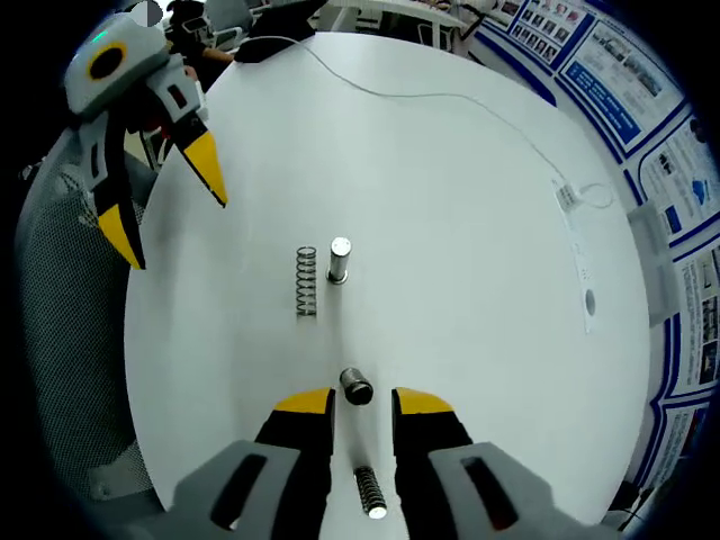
### i need the depth for the surface at x=241, y=367
I need it in centimeters. Leave out the unit.
15.8

### Which is at less depth: the surface at x=271, y=84 or the surface at x=340, y=296?
surface at x=340, y=296

### Tell me the distance between the camera and the surface at x=223, y=315. I need it in centimeters. Leave out the unit.
16.5

### How far does the surface at x=439, y=140 lie from the point of view of this shot? I need it in centimeters. Leave out the unit.
25.5

### The surface at x=431, y=181 is how far from the camera? I need it in centimeters. Leave out the unit.
23.1

